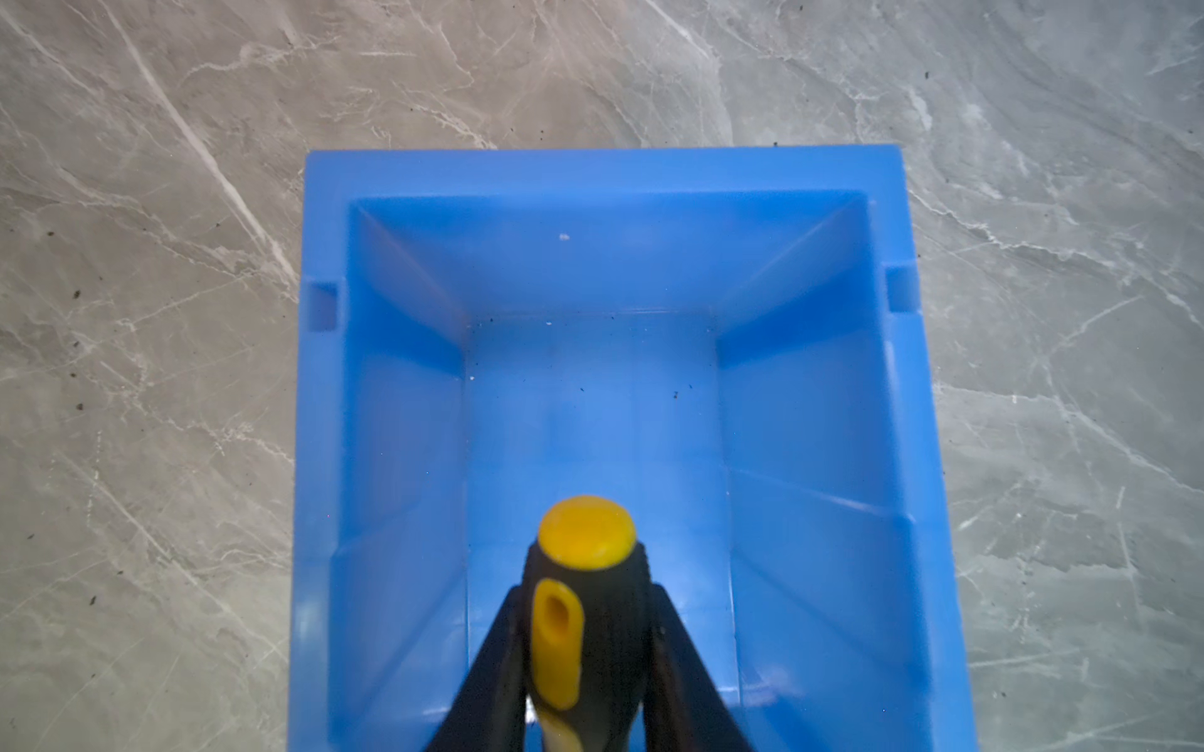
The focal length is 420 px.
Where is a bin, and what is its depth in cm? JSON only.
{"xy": [637, 327], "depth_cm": 21.2}
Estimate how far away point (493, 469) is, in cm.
20.2
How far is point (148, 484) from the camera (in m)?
0.197
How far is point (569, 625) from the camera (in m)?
0.070
